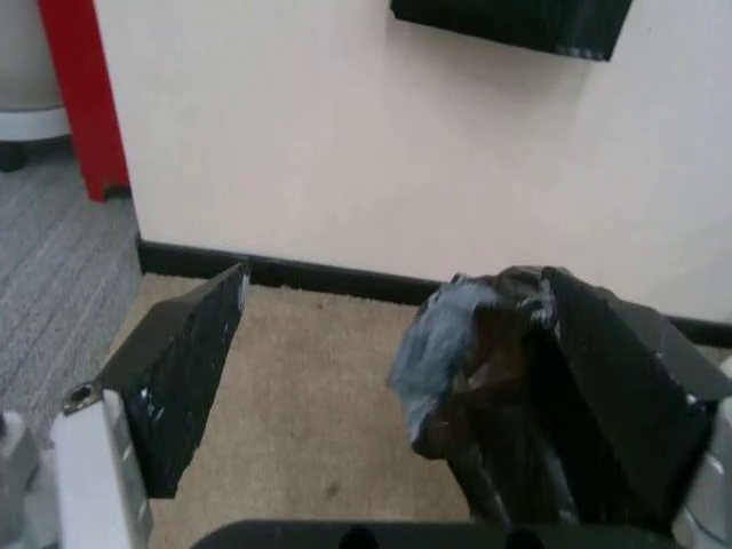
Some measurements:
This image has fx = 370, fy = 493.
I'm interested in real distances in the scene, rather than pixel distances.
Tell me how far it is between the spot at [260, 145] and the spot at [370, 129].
Estimated: 17.7 cm.
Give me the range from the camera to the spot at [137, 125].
Its depth is about 56.5 cm.
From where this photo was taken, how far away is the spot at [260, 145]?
It's roughly 59.1 cm from the lens.
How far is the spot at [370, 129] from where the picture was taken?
Depth: 58.3 cm.
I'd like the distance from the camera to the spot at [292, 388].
Depth: 61.6 cm.
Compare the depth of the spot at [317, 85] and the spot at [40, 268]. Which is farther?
The spot at [40, 268] lies farther out.
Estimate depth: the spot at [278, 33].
About 50.8 cm from the camera.
